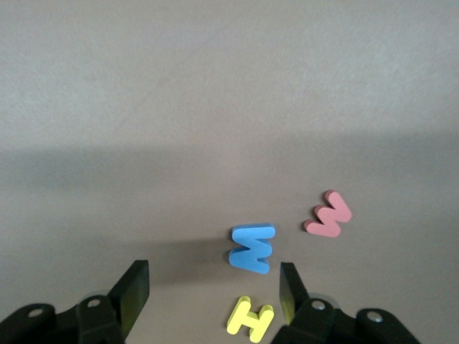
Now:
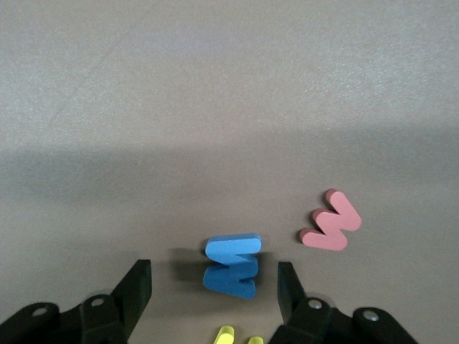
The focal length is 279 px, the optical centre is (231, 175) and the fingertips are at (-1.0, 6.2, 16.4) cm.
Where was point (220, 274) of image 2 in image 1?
[242, 254]
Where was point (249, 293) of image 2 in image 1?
[264, 269]
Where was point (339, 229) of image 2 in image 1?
[335, 221]
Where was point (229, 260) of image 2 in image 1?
[250, 243]
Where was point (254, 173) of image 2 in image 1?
[266, 175]
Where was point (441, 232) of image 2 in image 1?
[412, 224]
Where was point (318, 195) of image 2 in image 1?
[319, 194]
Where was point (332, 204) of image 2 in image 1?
[330, 202]
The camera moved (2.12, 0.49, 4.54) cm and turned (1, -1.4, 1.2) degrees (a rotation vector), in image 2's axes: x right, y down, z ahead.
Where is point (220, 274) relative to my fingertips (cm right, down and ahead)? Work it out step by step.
In image 1: (242, 254)
Lens distortion: small
Without the rotation = (242, 254) rotated by (-1, 1.4, -1.2) degrees = (251, 259)
Parallax in x = 251 - 220 = 31 px
Pixels from centre = 251 - 231 = 20 px
Depth = (focal length * move right - pixels from centre * move ahead) / parallax = (279 * 2.12 - 20 * 4.54) / 31 = (591.48 - 90.8) / 31 = 500.68 / 31 = 16.2 cm
Right of the camera = (x - centre x) * depth / focal length = (220 - 231) * 16.2 / 279 = -0.6 cm
Down from the camera = (y - centre y) * depth / focal length = (274 - 175) * 16.2 / 279 = 5.7 cm
Offset = (right, down, depth) - fingertips = (-0.6, 5.7, 16.2) - (-1.0, 6.2, 16.4) = (0.4, -0.5, -0.2) cm
Between the fingers? yes
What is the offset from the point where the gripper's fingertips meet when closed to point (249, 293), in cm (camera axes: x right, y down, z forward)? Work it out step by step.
In image 1: (264, 269)
Lens distortion: small
Without the rotation = (264, 269) rotated by (-1, 1.4, -1.2) degrees = (273, 274)
Parallax in x = 273 - 249 = 24 px
Pixels from centre = 273 - 231 = 42 px
Depth = (focal length * move right - pixels from centre * move ahead) / parallax = (279 * 2.12 - 42 * 4.54) / 24 = (591.48 - 190.68) / 24 = 400.8 / 24 = 16.7 cm
Right of the camera = (x - centre x) * depth / focal length = (249 - 231) * 16.7 / 279 = 1.1 cm
Down from the camera = (y - centre y) * depth / focal length = (293 - 175) * 16.7 / 279 = 7.1 cm
Offset = (right, down, depth) - fingertips = (1.1, 7.1, 16.7) - (-1.0, 6.2, 16.4) = (2.1, 0.9, 0.3) cm
Between the fingers? maybe
